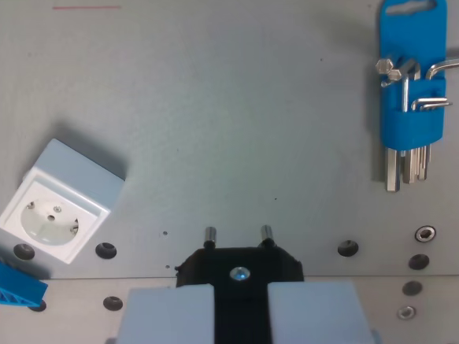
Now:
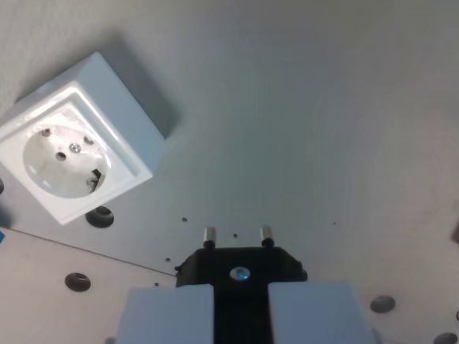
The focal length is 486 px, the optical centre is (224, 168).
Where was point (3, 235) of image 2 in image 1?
[46, 285]
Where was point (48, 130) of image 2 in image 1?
[32, 203]
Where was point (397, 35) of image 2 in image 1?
[249, 50]
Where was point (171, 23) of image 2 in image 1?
[91, 101]
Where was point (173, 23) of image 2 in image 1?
[93, 101]
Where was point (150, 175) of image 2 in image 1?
[109, 212]
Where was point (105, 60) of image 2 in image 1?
[60, 142]
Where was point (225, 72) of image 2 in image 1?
[142, 119]
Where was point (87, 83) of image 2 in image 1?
[45, 164]
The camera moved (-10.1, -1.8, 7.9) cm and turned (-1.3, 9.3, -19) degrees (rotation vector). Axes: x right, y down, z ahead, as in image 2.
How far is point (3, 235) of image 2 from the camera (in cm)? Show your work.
Match in image 1: (46, 285)
Lens distortion: small
Corrected for the turn = (46, 285) rotated by (1.3, -9.3, 19) degrees = (-78, 200)
Parallax in x = -78 - 3 = -81 px
Pixels from centre = -78 - 224 = -302 px
Depth = (focal length * move right - pixels from centre * move ahead) / parallax = (486 * (-10.1) - (-302) * 7.9) / (-81) = (-4908.6 - (-2385.8)) / (-81) = -2522.8 / (-81) = 31.1 cm
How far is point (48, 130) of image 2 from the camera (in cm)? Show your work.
Match in image 1: (32, 203)
Lens distortion: small
Corrected for the turn = (32, 203) rotated by (1.3, -9.3, 19) degrees = (-64, 111)
Parallax in x = -64 - 48 = -112 px
Pixels from centre = -64 - 224 = -288 px
Depth = (focal length * move right - pixels from centre * move ahead) / parallax = (486 * (-10.1) - (-288) * 7.9) / (-112) = (-4908.6 - (-2275.2)) / (-112) = -2633.4 / (-112) = 23.5 cm
